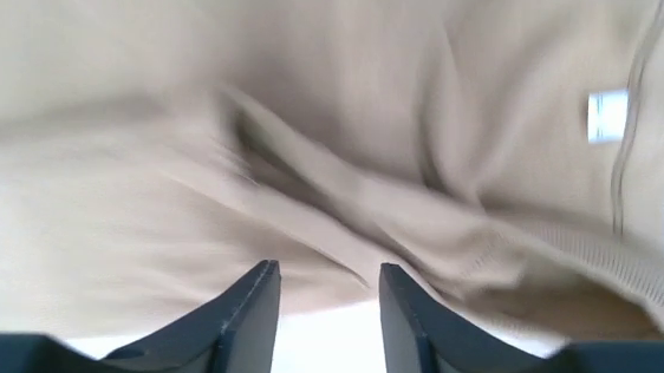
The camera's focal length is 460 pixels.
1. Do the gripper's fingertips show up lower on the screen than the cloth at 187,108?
Yes.
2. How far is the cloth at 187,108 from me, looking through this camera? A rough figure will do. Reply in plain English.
The depth of the cloth at 187,108 is 19 cm.
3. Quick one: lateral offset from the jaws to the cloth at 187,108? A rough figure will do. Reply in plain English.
With respect to the gripper tips, the lateral displacement of the cloth at 187,108 is 6 cm left.
